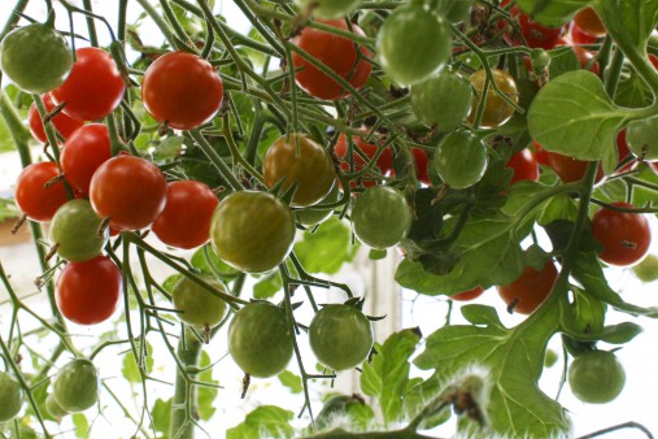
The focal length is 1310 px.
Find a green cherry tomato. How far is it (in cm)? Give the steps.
Pixel: (253, 231)
Edges: (212, 217), (292, 244)
Size in pixels = √((292 − 212)² + (244 − 217)²) = 84 px
True size ≈ 2.6 cm
Depth = focal length × true size ÷ size in pixels = 1310 × 2.6 ÷ 84 = 40.5 cm
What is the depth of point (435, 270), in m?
0.451
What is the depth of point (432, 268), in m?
0.452
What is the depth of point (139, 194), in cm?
41.4
